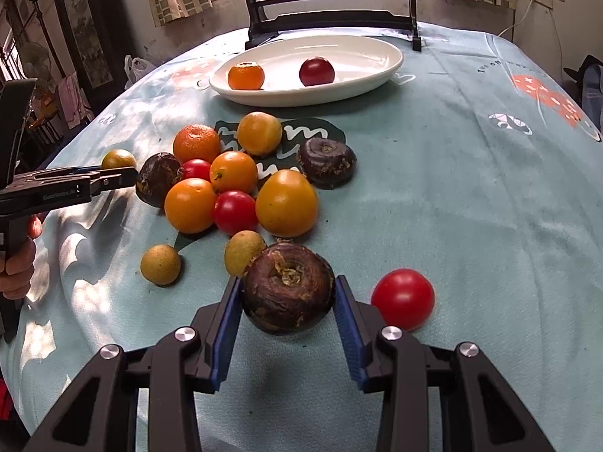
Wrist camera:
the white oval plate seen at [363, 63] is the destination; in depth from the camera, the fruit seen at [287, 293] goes farther
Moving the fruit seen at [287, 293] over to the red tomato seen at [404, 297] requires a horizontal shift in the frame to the right.
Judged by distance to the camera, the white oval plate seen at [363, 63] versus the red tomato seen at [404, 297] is farther.
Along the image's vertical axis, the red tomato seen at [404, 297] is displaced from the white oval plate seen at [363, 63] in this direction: down.
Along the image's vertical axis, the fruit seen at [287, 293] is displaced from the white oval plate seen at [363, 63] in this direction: down.
